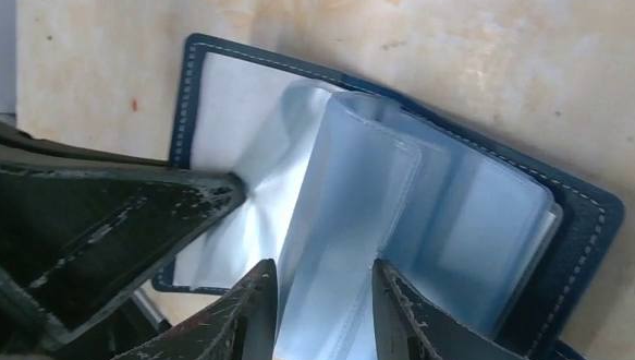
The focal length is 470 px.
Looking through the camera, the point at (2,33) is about 48 cm away.
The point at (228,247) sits 19 cm from the camera.
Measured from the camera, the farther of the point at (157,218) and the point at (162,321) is the point at (162,321).
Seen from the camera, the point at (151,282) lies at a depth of 19 cm.
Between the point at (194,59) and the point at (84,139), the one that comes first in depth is the point at (194,59).
